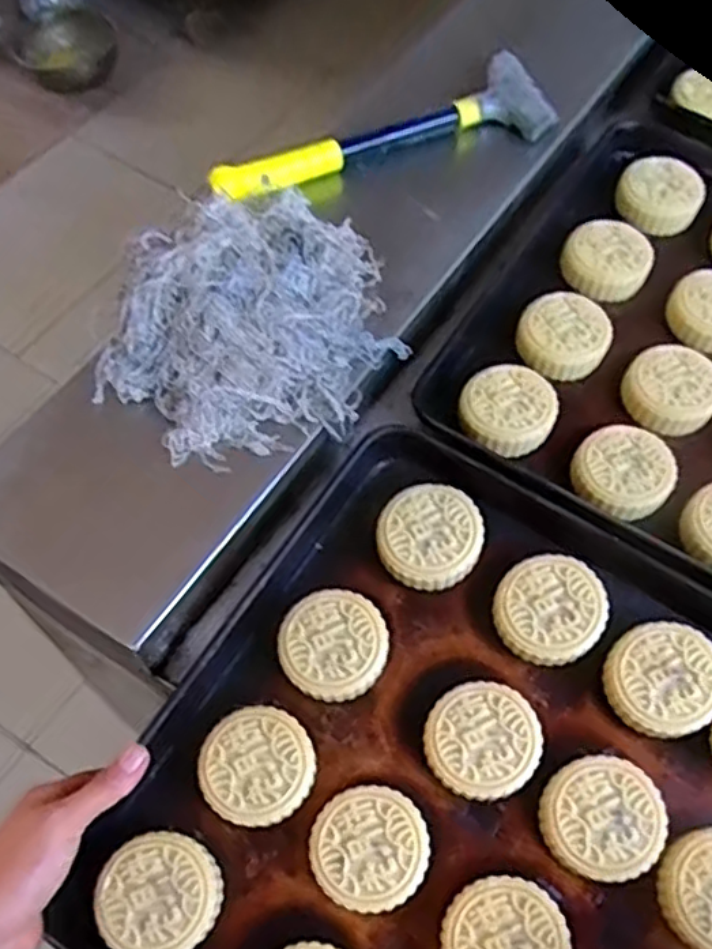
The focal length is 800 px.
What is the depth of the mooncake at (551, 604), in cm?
53.5
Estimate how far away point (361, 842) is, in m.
0.47
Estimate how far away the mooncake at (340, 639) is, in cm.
52.8
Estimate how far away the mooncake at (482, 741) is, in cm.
50.4
